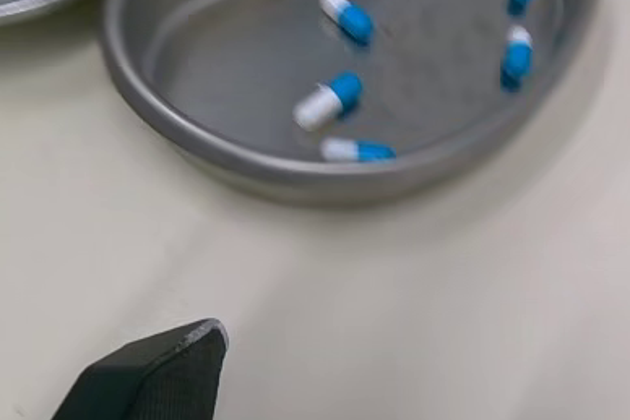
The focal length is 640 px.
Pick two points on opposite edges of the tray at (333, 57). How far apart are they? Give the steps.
Actual size ≈ 12.5 cm
Endpoints: (106, 57), (570, 57)
Size in the image = 570 - 106 = 464 px
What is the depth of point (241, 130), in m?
0.181
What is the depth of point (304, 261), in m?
0.167
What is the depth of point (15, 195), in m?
0.163
